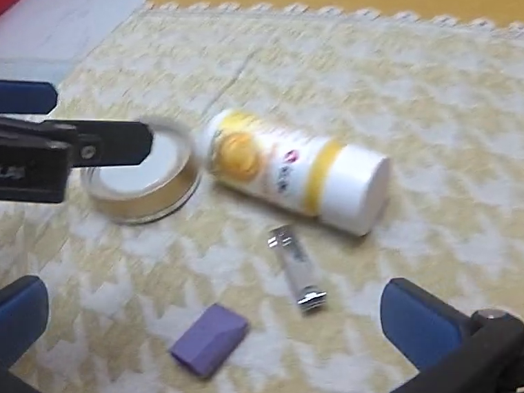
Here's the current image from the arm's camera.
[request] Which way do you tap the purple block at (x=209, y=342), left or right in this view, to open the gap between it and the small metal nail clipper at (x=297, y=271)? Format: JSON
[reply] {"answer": "left"}
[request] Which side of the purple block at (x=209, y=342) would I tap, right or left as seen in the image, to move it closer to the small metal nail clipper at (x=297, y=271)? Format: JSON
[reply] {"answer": "left"}
